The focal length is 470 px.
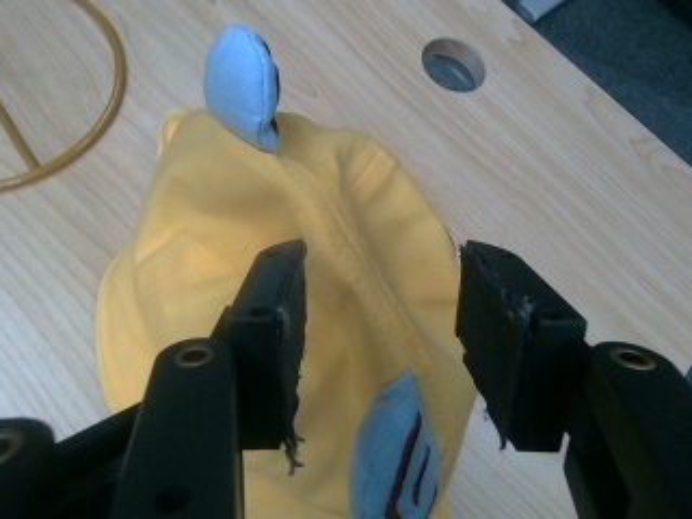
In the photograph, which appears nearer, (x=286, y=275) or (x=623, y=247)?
(x=286, y=275)

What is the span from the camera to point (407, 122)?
0.320 m

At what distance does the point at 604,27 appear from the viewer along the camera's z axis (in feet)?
4.344

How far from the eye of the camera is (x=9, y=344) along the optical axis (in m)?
0.223

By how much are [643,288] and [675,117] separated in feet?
4.047

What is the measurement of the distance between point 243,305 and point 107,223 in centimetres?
21.2

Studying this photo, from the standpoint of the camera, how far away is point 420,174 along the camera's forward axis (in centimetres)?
30.8

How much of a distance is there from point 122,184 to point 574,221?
0.288 m

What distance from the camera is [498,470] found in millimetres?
254

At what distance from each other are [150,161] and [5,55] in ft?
0.358

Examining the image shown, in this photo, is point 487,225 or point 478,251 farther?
point 487,225

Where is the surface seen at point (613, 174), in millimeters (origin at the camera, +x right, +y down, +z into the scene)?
(194, -62, 344)

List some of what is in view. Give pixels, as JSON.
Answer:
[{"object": "blue ear", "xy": [241, 87]}, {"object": "hat", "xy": [355, 269]}]

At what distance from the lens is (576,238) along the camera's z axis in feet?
1.044

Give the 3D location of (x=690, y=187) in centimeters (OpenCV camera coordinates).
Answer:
(26.0, -5.5, 35.7)

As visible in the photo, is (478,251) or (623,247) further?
(623,247)

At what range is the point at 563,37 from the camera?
1274mm

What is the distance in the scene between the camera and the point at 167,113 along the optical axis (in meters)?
0.280
